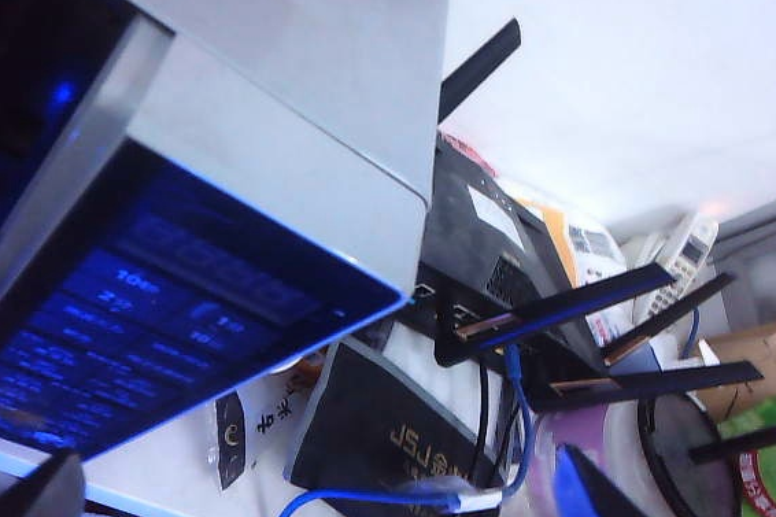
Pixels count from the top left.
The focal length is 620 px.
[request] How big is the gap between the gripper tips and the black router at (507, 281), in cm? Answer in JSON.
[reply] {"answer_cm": 40.9}
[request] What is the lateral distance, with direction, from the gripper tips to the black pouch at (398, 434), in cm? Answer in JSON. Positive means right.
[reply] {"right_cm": 1.8}
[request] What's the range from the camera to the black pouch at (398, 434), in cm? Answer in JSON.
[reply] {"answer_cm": 41.1}
